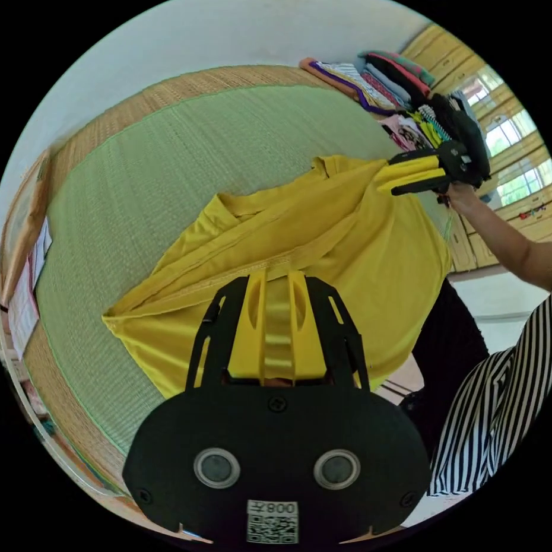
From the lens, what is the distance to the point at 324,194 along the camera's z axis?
278 mm

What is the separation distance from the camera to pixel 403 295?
287mm

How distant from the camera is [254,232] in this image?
23.3 centimetres

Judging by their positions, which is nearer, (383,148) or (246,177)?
(246,177)

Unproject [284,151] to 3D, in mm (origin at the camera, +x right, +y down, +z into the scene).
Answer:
(17, -259, 291)

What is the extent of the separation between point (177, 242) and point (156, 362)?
0.570 feet

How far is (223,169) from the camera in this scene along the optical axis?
0.828ft

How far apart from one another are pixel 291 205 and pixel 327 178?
0.120 m

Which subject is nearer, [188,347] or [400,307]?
[188,347]

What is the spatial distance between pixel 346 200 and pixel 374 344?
0.895 feet

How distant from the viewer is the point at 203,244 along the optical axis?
0.219m

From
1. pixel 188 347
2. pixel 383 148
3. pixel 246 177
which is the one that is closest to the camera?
pixel 188 347

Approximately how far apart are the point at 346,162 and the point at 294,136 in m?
0.133

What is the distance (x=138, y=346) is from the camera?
17.0 cm

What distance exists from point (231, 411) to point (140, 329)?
0.216 meters

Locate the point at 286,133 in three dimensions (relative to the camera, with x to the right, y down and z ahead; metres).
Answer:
(0.025, -0.330, 0.303)

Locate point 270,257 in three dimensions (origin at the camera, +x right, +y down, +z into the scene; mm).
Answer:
(-7, -25, 232)

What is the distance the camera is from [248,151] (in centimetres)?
27.0

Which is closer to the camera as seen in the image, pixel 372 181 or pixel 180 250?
pixel 180 250

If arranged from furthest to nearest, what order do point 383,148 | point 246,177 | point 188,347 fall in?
point 383,148
point 246,177
point 188,347

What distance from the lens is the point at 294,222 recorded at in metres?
0.251

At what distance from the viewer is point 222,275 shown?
211 mm

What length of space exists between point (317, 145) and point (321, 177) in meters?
0.120
